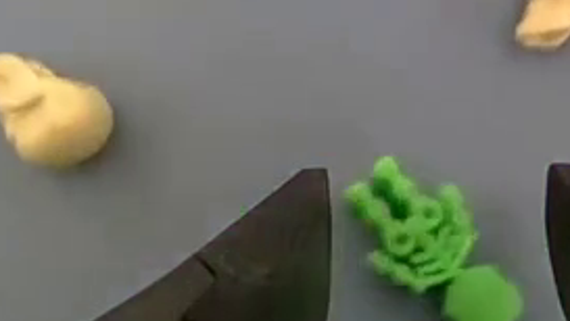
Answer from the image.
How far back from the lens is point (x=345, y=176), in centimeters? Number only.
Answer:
12.3
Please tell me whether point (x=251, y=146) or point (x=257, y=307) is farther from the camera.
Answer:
point (x=251, y=146)
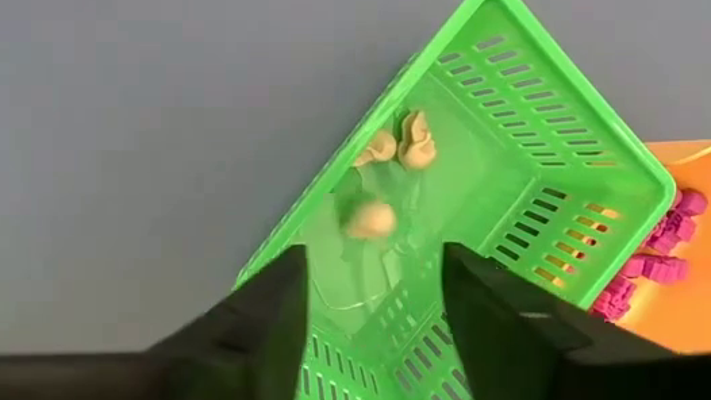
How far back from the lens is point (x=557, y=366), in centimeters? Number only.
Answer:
6.3
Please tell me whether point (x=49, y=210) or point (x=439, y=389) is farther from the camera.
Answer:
point (x=439, y=389)
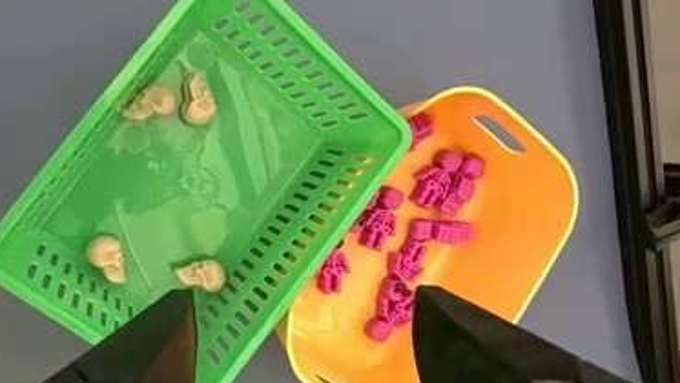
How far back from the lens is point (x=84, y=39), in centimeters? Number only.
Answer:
25.5
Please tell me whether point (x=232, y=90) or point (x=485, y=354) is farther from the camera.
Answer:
point (x=232, y=90)
